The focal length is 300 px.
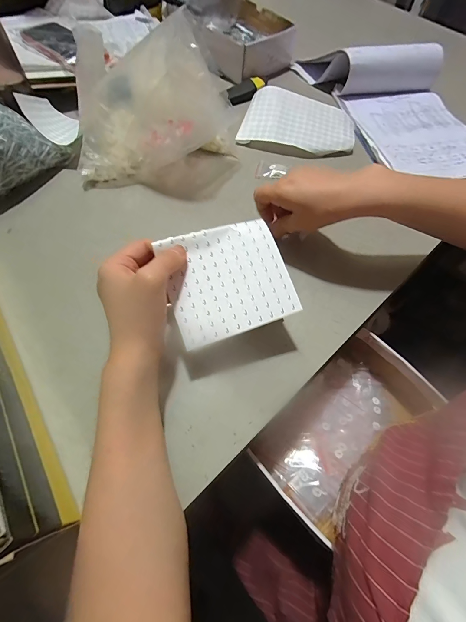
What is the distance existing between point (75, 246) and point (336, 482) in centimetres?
45.9

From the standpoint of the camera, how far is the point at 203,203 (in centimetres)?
44.6

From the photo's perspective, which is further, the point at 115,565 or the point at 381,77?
the point at 381,77

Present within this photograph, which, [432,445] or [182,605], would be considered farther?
[432,445]

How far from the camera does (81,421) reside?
0.960 feet

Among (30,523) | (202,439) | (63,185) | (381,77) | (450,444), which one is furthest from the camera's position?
(381,77)

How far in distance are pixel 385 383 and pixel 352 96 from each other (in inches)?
22.22

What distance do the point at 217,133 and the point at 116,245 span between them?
0.829 ft

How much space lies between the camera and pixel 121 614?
0.186 m

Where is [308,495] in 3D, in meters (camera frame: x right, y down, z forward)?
(0.094, 0.230, 0.371)

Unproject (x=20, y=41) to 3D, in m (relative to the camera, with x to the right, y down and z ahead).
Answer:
(-0.377, -0.477, 0.528)

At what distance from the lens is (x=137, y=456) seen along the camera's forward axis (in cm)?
23.6

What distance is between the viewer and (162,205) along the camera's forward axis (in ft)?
1.453

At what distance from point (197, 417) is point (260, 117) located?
1.640 ft

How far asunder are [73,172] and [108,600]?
496 millimetres

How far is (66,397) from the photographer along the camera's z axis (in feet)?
0.989

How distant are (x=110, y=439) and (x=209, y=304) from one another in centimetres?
14.6

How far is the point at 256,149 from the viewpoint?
512 millimetres

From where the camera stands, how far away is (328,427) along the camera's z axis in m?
0.400

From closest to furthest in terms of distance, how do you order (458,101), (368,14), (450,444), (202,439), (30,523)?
(30,523)
(450,444)
(202,439)
(458,101)
(368,14)

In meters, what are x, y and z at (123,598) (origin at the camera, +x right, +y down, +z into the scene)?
(-0.070, 0.184, 0.190)

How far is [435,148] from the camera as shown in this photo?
53.1cm
